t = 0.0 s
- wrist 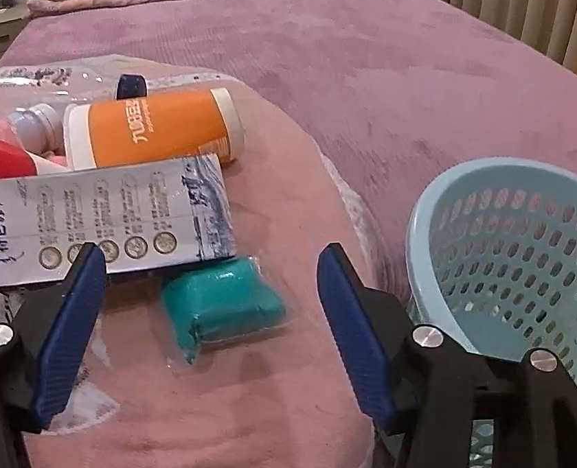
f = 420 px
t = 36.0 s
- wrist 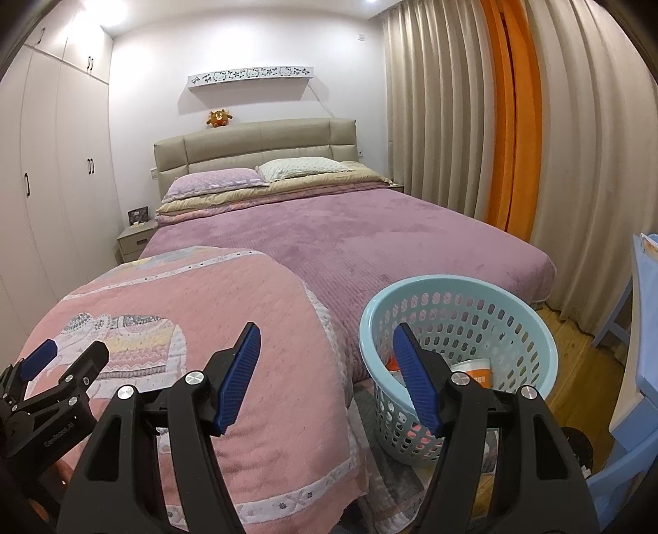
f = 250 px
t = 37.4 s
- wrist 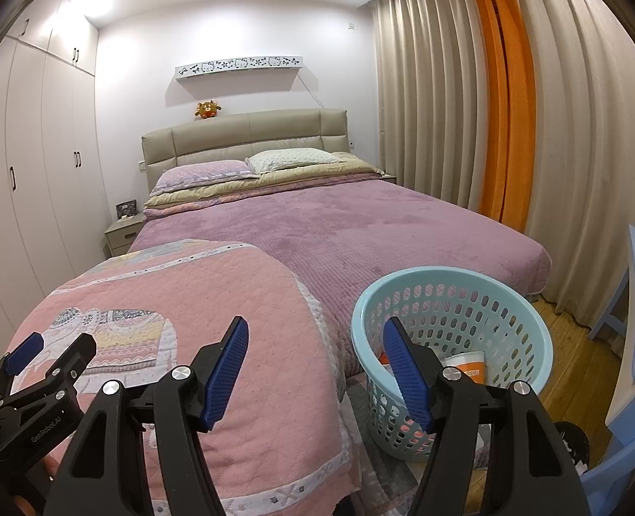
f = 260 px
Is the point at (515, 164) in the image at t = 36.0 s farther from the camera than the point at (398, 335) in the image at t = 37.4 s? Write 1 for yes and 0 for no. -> 1
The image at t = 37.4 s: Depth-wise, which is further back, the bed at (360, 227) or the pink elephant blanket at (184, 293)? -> The bed.
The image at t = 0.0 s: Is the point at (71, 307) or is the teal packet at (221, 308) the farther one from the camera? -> The teal packet at (221, 308).
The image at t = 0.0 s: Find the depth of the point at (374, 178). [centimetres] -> Approx. 61.1 cm.
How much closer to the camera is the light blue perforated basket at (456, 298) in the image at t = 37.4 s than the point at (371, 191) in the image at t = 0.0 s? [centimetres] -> 21.5 cm.
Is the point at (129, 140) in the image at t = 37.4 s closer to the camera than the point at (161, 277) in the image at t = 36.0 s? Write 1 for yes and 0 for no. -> 0
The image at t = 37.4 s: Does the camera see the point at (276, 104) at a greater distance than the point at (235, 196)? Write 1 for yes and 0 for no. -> 1
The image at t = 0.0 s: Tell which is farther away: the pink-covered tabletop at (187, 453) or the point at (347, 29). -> The point at (347, 29).
